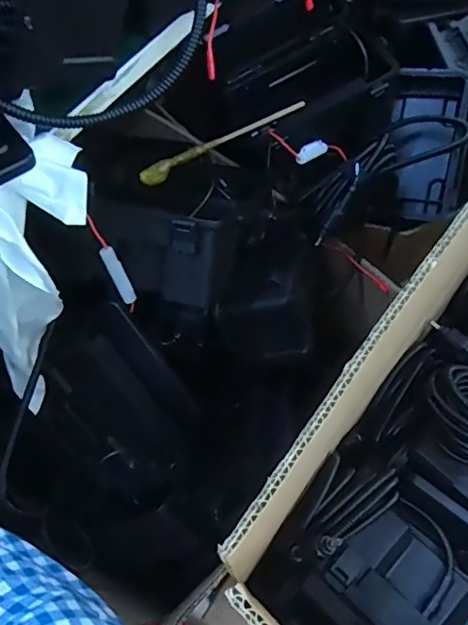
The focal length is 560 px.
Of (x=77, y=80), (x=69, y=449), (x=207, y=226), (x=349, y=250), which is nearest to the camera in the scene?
(x=77, y=80)

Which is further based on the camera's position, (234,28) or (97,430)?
(234,28)

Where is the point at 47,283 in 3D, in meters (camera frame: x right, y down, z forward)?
(-0.141, -0.022, 0.417)

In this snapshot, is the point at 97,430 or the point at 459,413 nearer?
the point at 459,413

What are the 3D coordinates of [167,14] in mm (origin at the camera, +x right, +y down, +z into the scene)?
(-50, -223, 421)

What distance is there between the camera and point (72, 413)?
554mm

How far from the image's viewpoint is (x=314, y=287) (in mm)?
591

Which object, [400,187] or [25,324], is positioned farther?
[400,187]

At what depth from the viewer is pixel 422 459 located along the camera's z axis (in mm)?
521

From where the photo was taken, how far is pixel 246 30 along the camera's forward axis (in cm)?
68.4

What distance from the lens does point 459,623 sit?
0.46m

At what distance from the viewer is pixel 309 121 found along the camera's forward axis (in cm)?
57.5

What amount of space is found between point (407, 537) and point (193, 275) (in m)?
0.30

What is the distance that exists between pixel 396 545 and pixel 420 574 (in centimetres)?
2.9

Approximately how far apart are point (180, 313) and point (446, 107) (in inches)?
16.00

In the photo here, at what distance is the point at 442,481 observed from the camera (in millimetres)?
520

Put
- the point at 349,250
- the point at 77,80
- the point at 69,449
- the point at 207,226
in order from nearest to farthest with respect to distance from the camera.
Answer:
1. the point at 77,80
2. the point at 207,226
3. the point at 69,449
4. the point at 349,250

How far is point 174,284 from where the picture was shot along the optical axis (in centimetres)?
47.8

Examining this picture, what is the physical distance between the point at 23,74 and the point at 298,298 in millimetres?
323

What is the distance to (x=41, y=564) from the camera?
1.559ft

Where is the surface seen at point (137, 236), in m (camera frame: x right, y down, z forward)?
(-0.083, -0.065, 0.475)

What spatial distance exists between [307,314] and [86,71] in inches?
12.13

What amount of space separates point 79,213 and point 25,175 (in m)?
0.04
